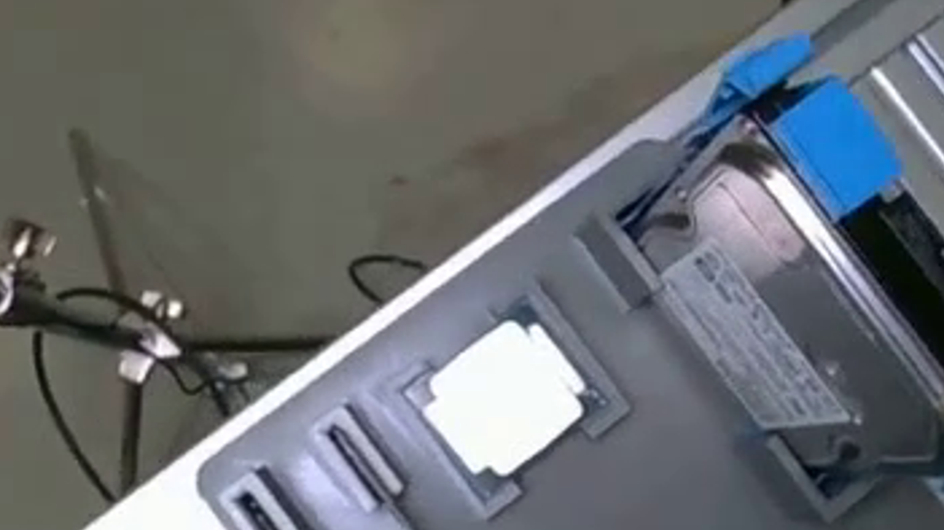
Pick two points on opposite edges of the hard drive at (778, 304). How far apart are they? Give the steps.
Physical span: about 9.8 cm
Opposite edges: (683, 180), (909, 474)
Span in pixels = sqrt((909 - 683)^2 + (474 - 180)^2) = 371 px
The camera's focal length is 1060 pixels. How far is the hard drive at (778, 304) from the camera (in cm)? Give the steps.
Distance = focal length * physical span / span in pixels = 1060 * 9.8 / 371 = 28.0 cm
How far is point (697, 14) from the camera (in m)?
1.285
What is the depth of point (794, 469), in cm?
34.2
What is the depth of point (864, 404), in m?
0.268
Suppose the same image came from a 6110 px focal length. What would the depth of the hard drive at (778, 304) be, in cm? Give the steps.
Distance = focal length * physical span / span in pixels = 6110 * 9.8 / 371 = 161.4 cm
